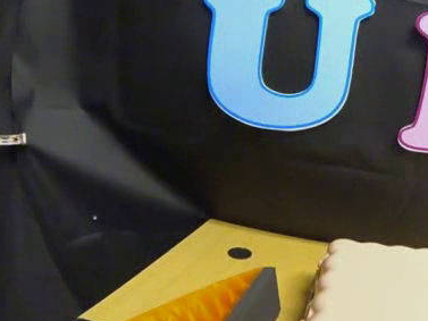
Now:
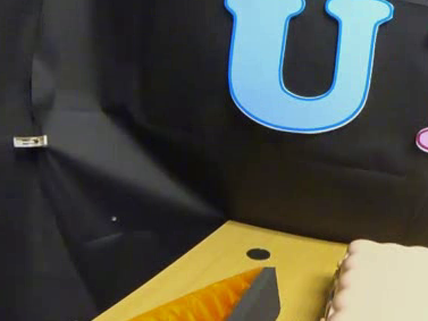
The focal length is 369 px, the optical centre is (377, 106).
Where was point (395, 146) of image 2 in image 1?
[377, 144]
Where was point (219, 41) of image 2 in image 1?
[198, 37]
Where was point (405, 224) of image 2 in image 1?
[387, 223]
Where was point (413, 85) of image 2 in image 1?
[395, 82]
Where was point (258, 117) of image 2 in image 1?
[237, 114]
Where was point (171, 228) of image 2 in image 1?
[153, 227]
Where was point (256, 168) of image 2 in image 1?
[235, 166]
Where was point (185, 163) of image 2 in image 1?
[165, 162]
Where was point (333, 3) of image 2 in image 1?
out of view
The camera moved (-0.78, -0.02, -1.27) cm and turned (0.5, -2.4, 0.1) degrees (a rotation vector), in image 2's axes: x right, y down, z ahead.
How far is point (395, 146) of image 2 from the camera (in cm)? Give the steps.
Match in image 1: (377, 144)
Lens distortion: too large to triangulate
Estimated depth: about 77.8 cm
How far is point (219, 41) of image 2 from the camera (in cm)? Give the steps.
Match in image 1: (198, 37)
Lens distortion: too large to triangulate
Estimated depth: about 74.0 cm
